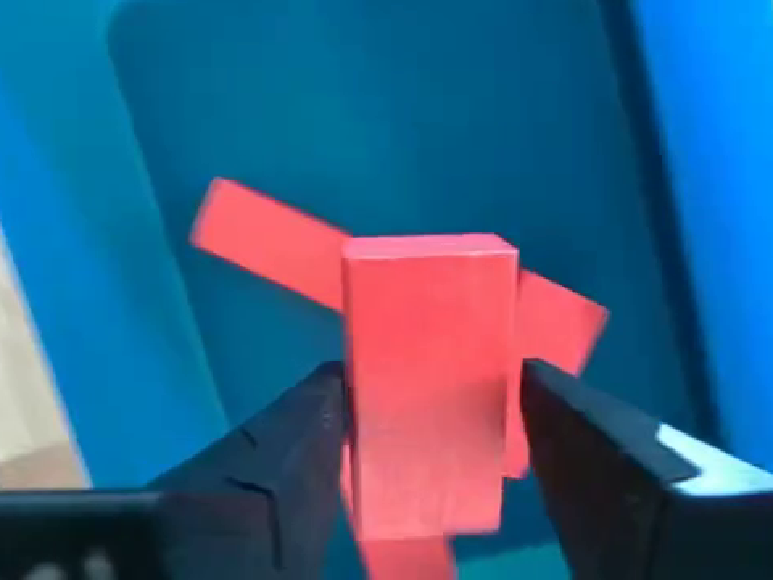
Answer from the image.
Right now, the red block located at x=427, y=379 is 1.3 cm from the gripper tips.
